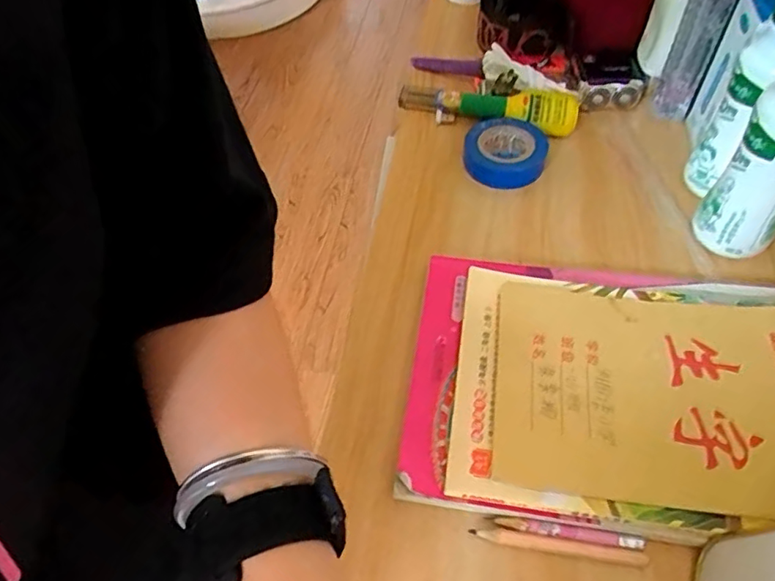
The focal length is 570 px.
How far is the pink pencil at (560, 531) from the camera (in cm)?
30.4
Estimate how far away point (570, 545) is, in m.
0.300
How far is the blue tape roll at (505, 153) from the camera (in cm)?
47.4
